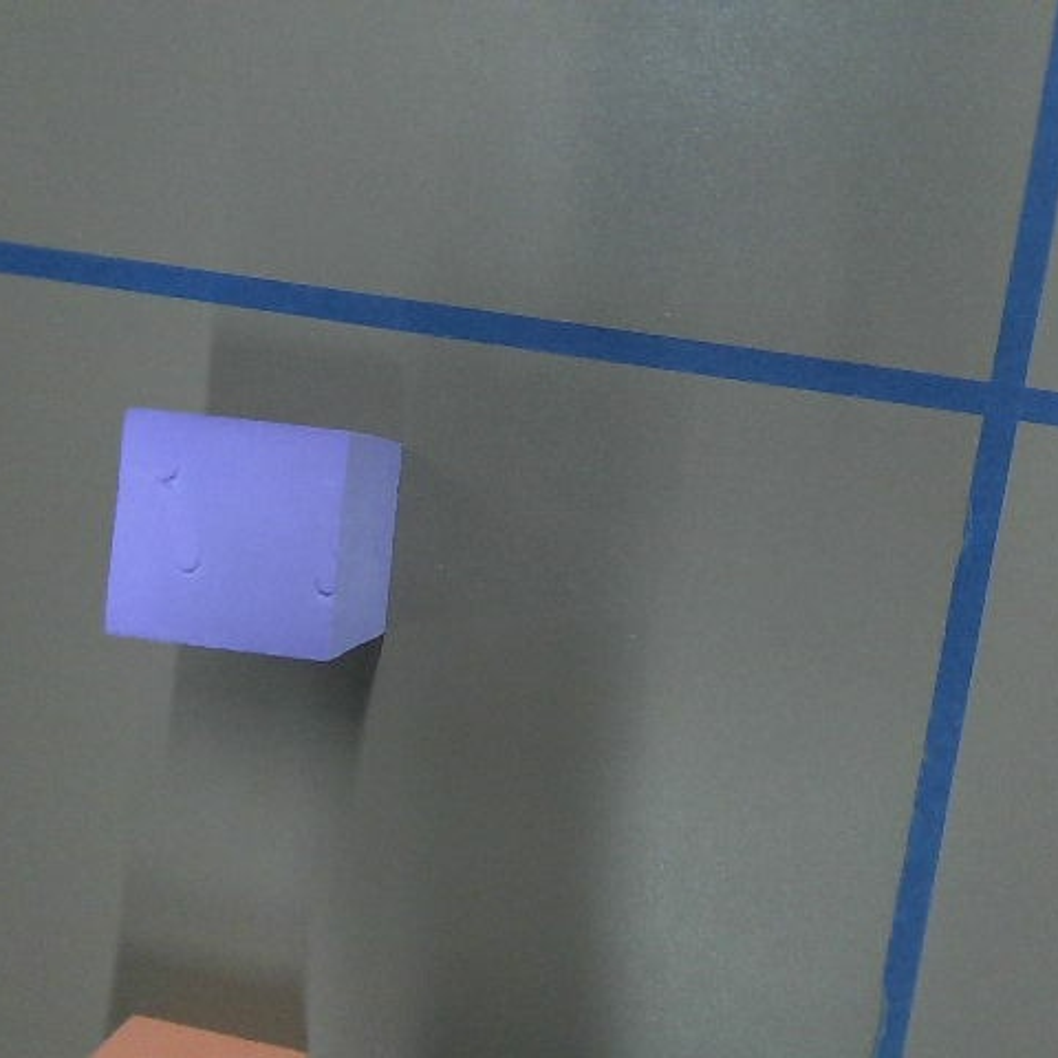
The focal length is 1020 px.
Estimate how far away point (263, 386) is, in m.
0.329
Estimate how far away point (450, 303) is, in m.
0.323
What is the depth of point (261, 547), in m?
0.267
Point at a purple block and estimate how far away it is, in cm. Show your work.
Pixel: (254, 527)
Opposite edges: (115, 521), (391, 552)
Size in pixels = sqrt((391 - 115)^2 + (552 - 521)^2) = 278 px
Real size ≈ 8.0 cm
Distance = focal length * real size / size in pixels = 1020 * 8.0 / 278 = 29.4 cm
